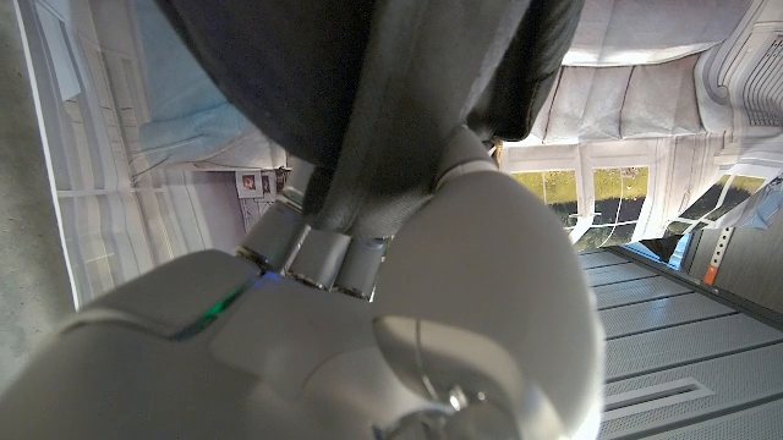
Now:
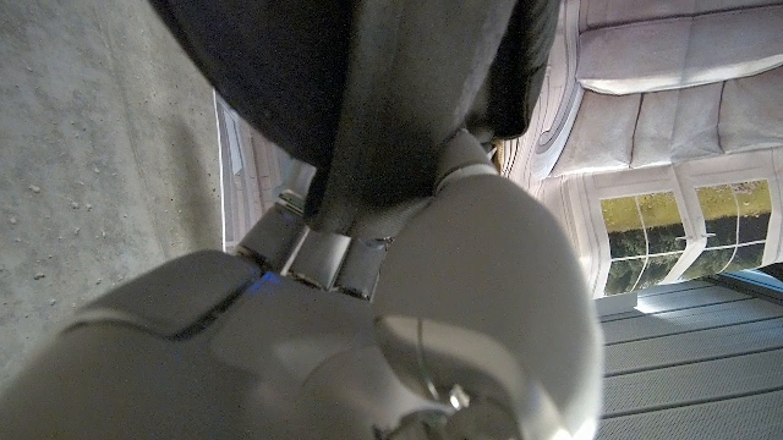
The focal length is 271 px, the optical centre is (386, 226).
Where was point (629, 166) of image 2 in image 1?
[542, 142]
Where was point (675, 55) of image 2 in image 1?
[597, 30]
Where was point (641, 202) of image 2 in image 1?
[547, 178]
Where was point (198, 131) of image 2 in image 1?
[16, 29]
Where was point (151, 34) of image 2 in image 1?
out of view
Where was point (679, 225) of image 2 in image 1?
[574, 203]
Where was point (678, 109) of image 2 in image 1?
[591, 88]
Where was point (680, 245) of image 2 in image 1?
[572, 221]
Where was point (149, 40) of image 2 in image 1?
out of view
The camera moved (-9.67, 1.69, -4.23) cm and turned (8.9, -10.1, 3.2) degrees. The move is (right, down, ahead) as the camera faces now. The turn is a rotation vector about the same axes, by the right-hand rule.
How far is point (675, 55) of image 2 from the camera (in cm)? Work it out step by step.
Same point in image 1: (597, 30)
Lens distortion: small, but non-square pixels can throw off triangulation
Estimated depth ≈ 55.6 cm
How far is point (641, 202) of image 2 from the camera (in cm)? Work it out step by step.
Same point in image 1: (547, 178)
Lens distortion: small
With the camera's turn undone = (547, 178) rotated by (-8.9, 10.1, -3.2) degrees = (614, 206)
Shift in x = 614 − 641 = -27 px
Pixels from centre = 614 − 386 = 228 px
Depth = (focal length × move right − pixels from centre × move ahead) / shift = (271 × (-9.67) − 228 × (-4.23)) / (-27) = (-2620.57 − (-964.44)) / (-27) = -1656.13 / (-27) = 61.3 cm
